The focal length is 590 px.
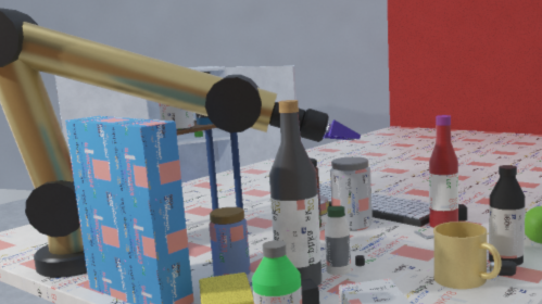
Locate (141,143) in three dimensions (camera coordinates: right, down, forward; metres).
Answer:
(-0.178, -0.011, 0.852)

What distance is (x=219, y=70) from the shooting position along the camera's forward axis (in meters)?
2.381

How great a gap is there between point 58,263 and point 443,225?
0.673m

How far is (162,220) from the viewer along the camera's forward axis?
882 millimetres

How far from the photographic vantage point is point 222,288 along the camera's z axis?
0.904m

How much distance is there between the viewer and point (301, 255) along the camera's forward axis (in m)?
0.933

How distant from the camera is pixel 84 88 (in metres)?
2.185

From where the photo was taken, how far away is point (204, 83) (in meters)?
1.073

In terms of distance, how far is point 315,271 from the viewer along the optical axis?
0.949 m

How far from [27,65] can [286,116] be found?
1.532ft

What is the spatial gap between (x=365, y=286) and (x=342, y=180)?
0.433 meters

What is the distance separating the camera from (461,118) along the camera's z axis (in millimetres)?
2414

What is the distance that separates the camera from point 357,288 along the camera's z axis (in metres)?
0.779

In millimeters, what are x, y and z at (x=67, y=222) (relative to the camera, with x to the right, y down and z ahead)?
(-352, 124, 1082)

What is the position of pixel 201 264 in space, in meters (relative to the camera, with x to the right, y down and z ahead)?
(-0.126, 0.206, 1.100)
